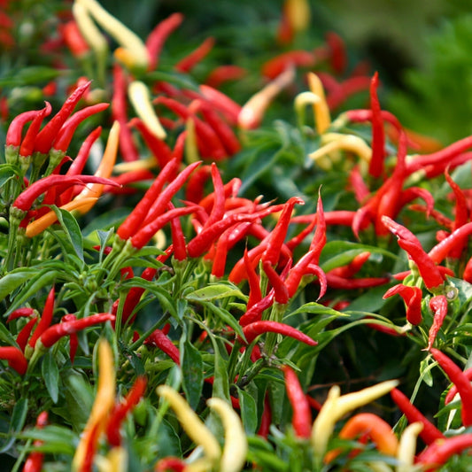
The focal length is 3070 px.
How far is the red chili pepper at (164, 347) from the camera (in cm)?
175.7
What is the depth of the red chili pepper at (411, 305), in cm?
176.9
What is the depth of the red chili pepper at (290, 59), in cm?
256.3
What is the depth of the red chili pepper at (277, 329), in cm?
173.5
